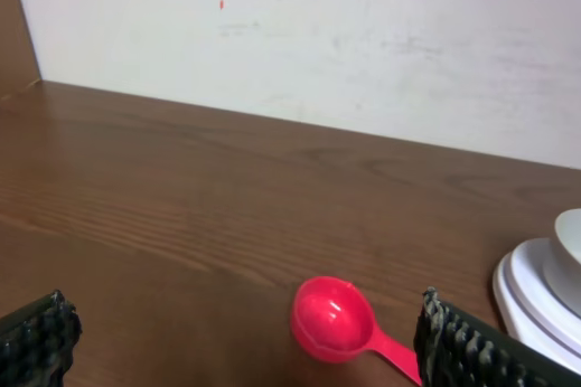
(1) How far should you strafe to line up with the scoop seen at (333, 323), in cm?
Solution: Right: 6.9 cm
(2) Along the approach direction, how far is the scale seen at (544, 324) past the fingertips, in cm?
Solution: Roughly 13.9 cm
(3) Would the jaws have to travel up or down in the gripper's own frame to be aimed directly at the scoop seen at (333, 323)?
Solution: Down
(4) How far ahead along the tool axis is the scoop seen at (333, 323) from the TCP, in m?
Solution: Roughly 0.151 m
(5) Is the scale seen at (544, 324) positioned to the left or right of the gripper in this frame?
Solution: Right
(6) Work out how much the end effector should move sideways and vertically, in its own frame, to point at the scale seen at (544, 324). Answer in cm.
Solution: Right: 23.3 cm, down: 14.9 cm
